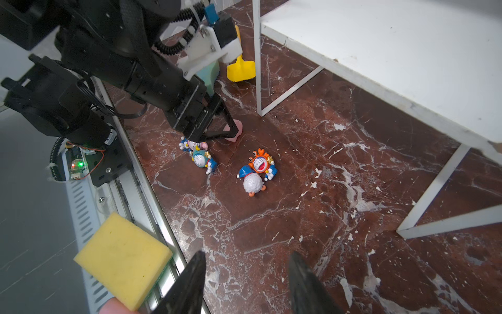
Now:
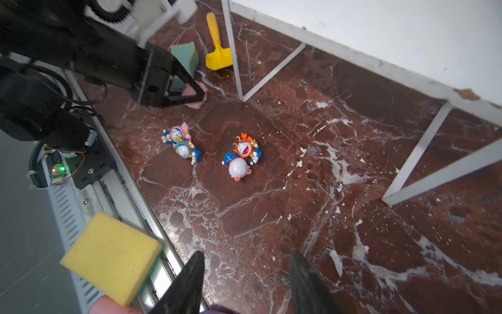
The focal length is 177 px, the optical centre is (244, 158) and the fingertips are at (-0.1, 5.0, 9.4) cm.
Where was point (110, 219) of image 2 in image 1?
[124, 220]
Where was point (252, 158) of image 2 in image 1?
[267, 175]
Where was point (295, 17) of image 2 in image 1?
[325, 48]
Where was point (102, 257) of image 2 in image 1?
[114, 258]
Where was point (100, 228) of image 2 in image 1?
[114, 229]
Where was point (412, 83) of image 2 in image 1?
[445, 129]
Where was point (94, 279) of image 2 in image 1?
[105, 280]
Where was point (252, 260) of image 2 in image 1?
[261, 279]
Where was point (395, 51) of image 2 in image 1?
[428, 93]
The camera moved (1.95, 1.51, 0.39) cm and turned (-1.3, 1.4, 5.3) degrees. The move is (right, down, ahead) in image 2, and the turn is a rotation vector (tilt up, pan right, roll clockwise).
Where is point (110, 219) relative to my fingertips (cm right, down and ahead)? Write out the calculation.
Same point in image 1: (124, 220)
Lens distortion: small
With the camera's turn undone = (124, 220) rotated by (1.3, -1.4, -5.3) degrees = (125, 228)
Disparity in x = 125 - 110 = 15 px
Pixels from centre = 125 - 244 = -119 px
Depth = (focal length * move right - pixels from centre * move ahead) / disparity = (177 * 1.95 - (-119) * 0.39) / 15 = (345.15 - (-46.41)) / 15 = 391.56 / 15 = 26.1 cm
Right of the camera ≈ -19.8 cm
Down from the camera ≈ 8.4 cm
From the fingertips = (right, down, depth) - fingertips = (-19.8, 8.4, 26.1) - (-0.1, 5.0, 9.4) = (-19.7, 3.4, 16.7) cm
Between the fingers? no
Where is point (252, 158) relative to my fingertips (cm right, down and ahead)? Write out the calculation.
Same point in image 1: (267, 175)
Lens distortion: small
With the camera's turn undone = (267, 175) rotated by (1.3, -1.4, -5.3) degrees = (264, 169)
Disparity in x = 264 - 252 = 12 px
Pixels from centre = 264 - 244 = 20 px
Depth = (focal length * move right - pixels from centre * move ahead) / disparity = (177 * 1.95 - 20 * 0.39) / 12 = (345.15 - 7.8) / 12 = 337.35 / 12 = 28.1 cm
Right of the camera = (x - centre x) * depth / focal length = (252 - 244) * 28.1 / 177 = 1.3 cm
Down from the camera = (y - centre y) * depth / focal length = (158 - 158) * 28.1 / 177 = 0.0 cm
From the fingertips = (right, down, depth) - fingertips = (1.3, 0.0, 28.1) - (-0.1, 5.0, 9.4) = (1.4, -5.0, 18.7) cm
Between the fingers? no
